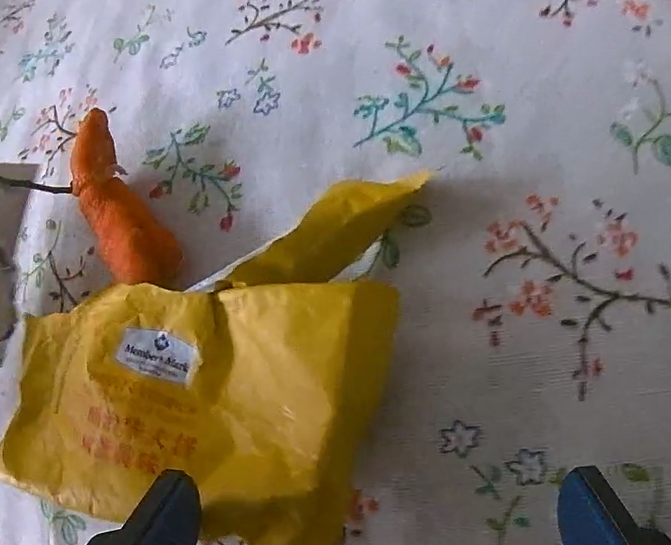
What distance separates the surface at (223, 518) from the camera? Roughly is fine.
0.11 m

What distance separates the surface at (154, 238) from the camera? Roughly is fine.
0.16 m

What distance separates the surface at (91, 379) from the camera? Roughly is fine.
0.13 m

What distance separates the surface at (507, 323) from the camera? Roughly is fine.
0.13 m

